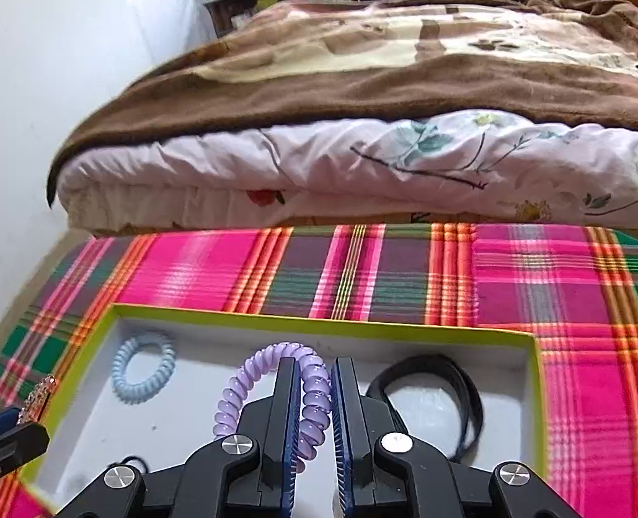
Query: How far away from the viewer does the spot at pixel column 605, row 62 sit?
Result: 69.4 cm
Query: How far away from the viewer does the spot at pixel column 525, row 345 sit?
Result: 17.1 cm
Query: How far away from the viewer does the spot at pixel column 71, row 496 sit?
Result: 17.3 cm
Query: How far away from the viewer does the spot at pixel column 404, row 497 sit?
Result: 6.2 cm
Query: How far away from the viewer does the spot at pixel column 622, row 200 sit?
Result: 40.9 cm
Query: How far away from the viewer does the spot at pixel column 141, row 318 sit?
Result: 25.0 cm
